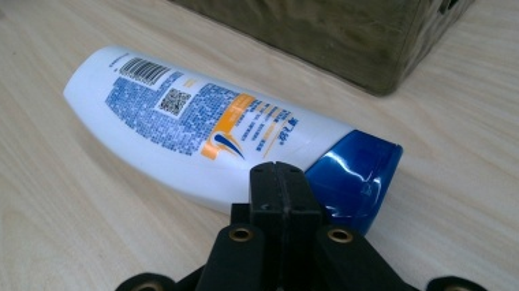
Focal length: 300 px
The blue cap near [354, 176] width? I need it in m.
roughly 0.023 meters
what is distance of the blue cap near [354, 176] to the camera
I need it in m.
Depth: 0.091 meters.
